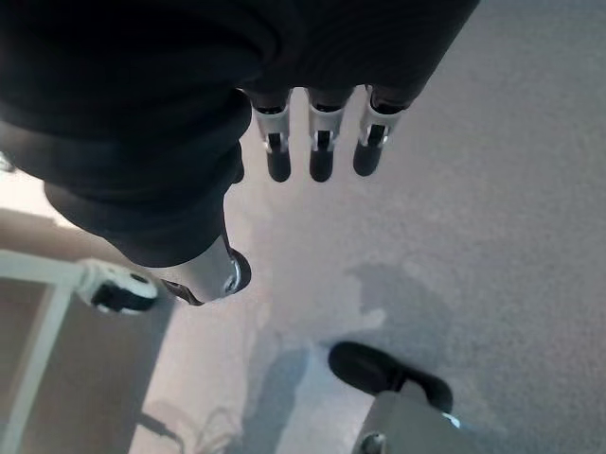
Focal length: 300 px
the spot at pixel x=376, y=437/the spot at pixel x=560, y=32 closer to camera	spot at pixel x=376, y=437
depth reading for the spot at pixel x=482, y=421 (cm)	43
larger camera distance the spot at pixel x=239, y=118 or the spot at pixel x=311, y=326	spot at pixel x=311, y=326
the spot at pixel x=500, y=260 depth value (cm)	47
